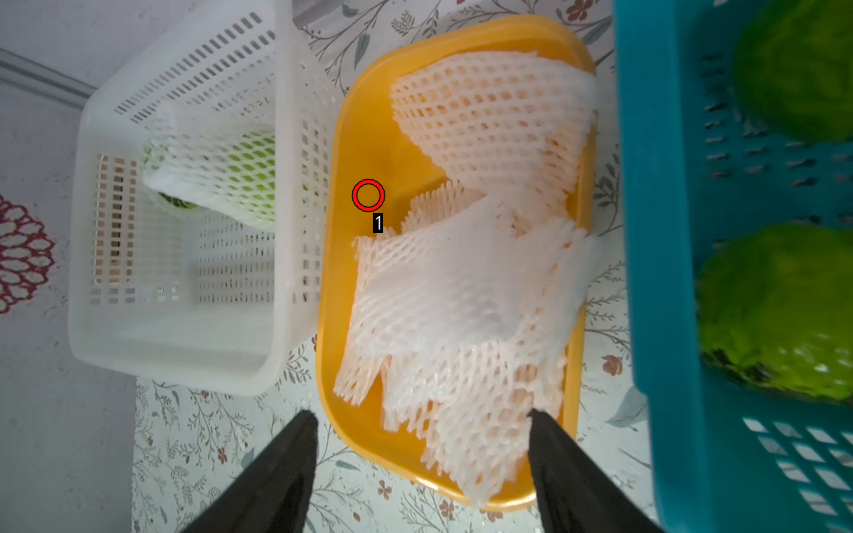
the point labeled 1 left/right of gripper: Left
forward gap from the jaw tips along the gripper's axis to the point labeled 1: 171 millimetres
